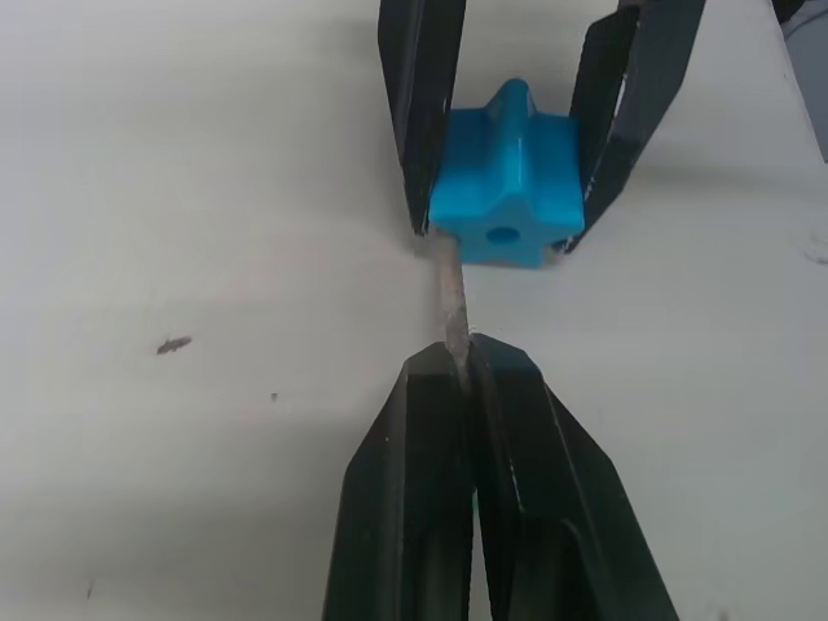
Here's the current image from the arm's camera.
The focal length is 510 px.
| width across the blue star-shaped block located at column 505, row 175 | 2.8 cm. |
